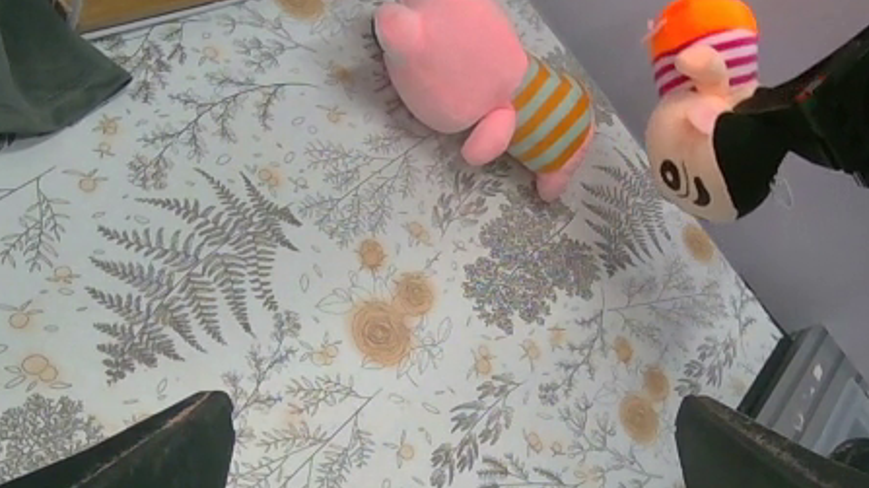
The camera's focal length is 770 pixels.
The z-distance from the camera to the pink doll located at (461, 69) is 52 centimetres.
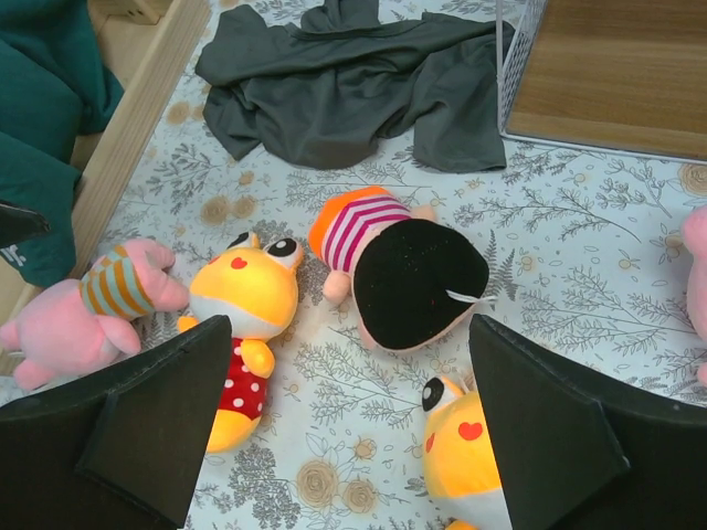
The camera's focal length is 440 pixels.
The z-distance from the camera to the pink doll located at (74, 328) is 45 centimetres.
